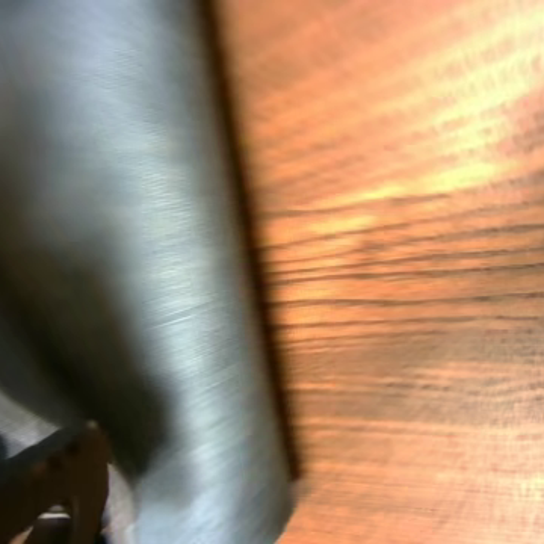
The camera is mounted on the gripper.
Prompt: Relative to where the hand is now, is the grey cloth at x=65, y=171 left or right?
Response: left

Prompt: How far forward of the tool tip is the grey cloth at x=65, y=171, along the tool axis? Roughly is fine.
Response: 12 cm

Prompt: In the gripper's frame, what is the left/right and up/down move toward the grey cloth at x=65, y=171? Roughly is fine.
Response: left 11 cm; up 3 cm

